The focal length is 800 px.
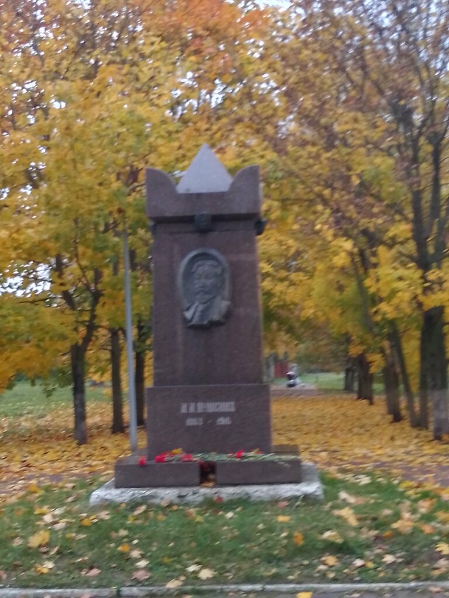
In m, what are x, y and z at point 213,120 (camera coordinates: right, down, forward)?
(-0.22, -3.70, 16.44)

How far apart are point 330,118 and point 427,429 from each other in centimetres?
665

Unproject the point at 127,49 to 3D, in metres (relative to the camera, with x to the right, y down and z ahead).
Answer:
(-1.94, -5.00, 15.95)

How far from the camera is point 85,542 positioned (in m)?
6.90

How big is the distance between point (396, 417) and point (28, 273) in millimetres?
9578

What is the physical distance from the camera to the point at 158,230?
30.6ft

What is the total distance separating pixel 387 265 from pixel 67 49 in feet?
25.5

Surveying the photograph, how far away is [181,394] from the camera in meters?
8.79

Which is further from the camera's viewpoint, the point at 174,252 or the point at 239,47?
the point at 239,47

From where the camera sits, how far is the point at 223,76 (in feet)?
53.5

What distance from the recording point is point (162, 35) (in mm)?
16906

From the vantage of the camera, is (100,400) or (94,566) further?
(100,400)

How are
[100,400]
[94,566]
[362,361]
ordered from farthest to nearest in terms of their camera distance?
[100,400], [362,361], [94,566]

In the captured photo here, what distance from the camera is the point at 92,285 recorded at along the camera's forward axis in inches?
648

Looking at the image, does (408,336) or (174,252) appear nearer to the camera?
(174,252)

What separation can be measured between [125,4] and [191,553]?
13.3 meters

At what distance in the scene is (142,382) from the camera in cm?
1984

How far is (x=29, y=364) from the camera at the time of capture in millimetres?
15578

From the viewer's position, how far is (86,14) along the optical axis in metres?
16.5

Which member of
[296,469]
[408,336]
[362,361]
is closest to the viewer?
[296,469]

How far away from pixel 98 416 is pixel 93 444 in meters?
11.2

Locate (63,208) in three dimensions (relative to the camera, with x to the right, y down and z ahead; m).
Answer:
(-2.79, -1.57, 13.80)

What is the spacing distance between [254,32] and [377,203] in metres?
4.39
